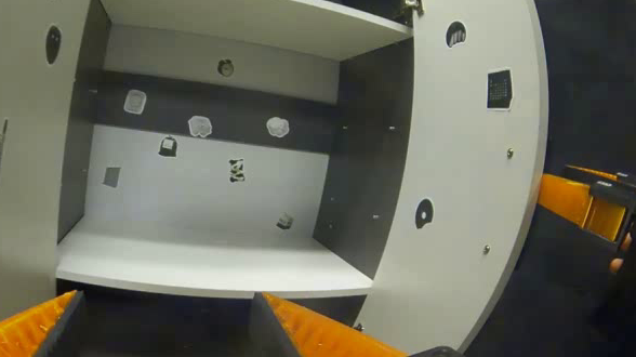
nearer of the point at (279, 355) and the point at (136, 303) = point at (279, 355)
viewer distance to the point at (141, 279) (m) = 0.365
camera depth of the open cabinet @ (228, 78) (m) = 0.641
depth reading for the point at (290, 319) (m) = 0.129
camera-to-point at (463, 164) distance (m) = 0.398
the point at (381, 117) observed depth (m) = 0.586
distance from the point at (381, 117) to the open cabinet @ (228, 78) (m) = 0.308
